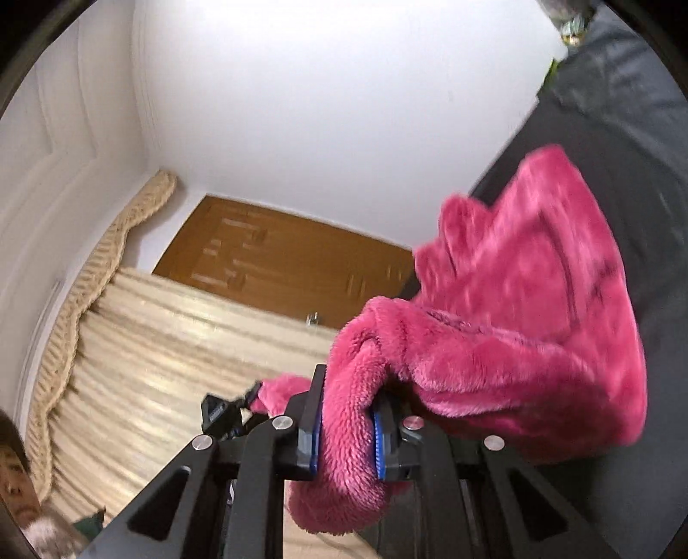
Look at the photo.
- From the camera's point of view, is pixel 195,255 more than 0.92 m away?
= Yes.
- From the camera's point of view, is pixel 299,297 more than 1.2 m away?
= Yes.
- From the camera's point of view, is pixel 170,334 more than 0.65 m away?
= Yes.
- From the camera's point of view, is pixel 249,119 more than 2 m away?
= No.
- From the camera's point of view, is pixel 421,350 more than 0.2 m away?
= No.
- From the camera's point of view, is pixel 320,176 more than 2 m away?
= No.
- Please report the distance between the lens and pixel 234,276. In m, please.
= 1.52
